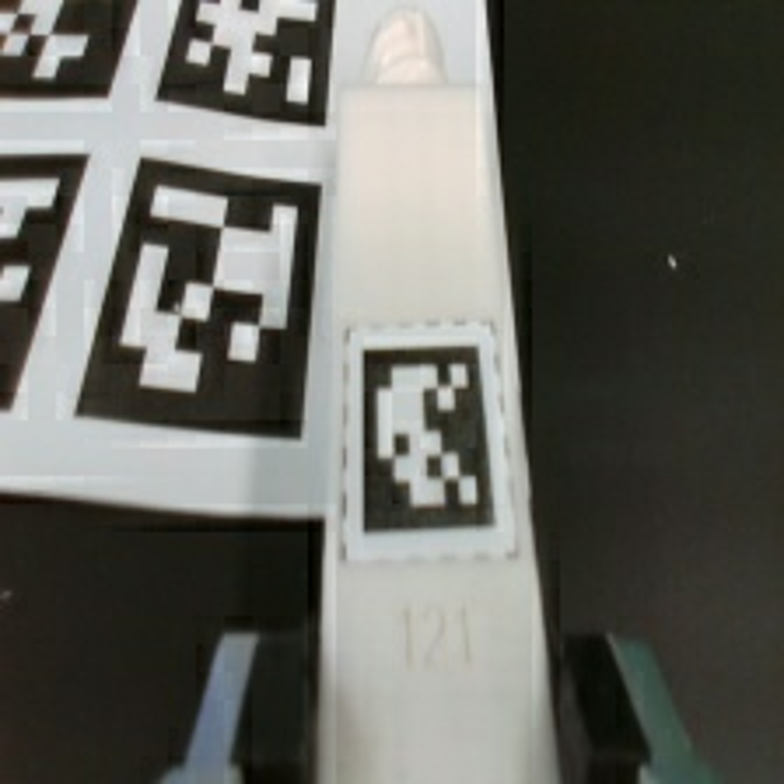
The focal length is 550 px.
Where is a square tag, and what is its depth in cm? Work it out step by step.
Position in the image: (425, 432)
Edges: (348, 442), (502, 442)
Span in the image = 502 - 348 = 154 px
Physical span: about 2.3 cm
Depth = focal length * physical span / span in the image = 550 * 2.3 / 154 = 8.2 cm
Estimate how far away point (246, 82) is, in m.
0.163
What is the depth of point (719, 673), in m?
0.106
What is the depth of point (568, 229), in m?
0.150
